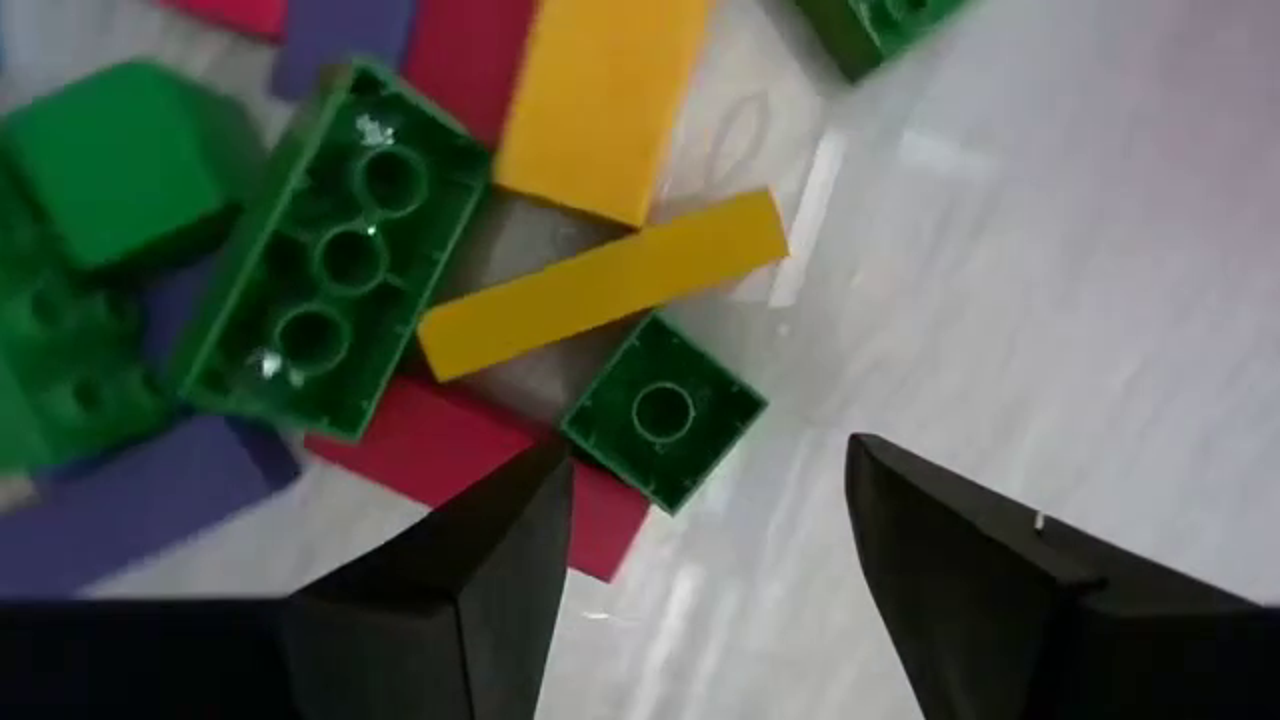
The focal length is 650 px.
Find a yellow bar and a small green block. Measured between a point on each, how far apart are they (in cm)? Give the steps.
Yellow bar: at (601, 285), depth ≈ 13.0 cm
Small green block: at (661, 413), depth ≈ 14.0 cm
Gap across the image ≈ 2.9 cm
Depth gap = 14.0 − 13.0 = 1.0 cm
Total distance = √(gap across the image² + depth gap²) = √(2.9² + 1.0²) = 3.1 cm
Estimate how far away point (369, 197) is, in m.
0.119
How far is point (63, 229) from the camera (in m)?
0.119
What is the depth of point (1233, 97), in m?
0.157
